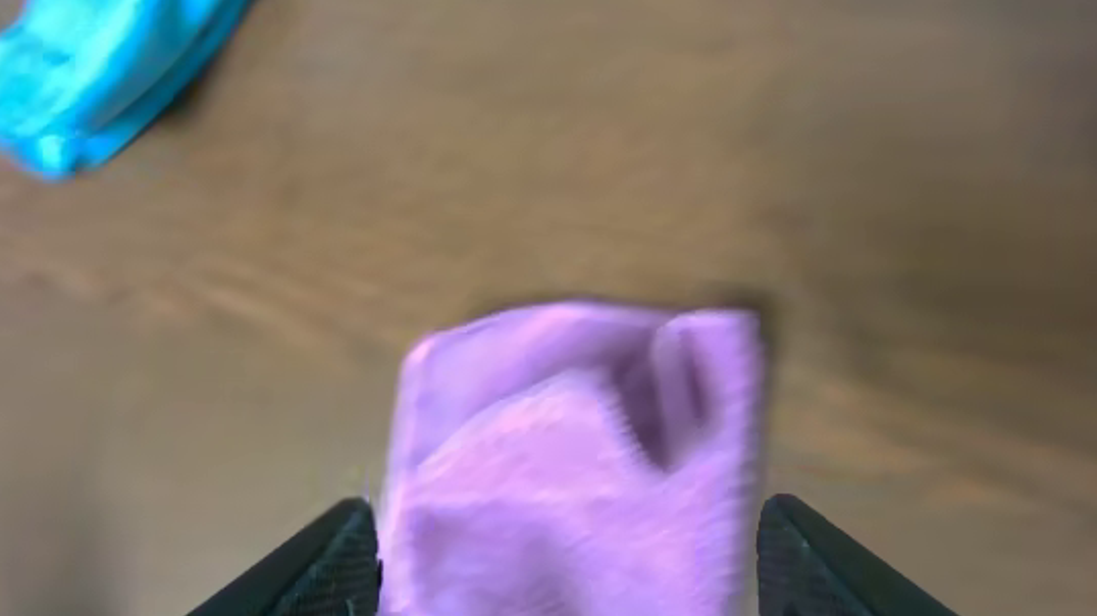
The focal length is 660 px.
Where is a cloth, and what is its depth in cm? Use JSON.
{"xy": [571, 482], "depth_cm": 25.1}
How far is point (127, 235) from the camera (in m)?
0.362
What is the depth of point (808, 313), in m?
0.254
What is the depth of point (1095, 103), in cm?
24.5
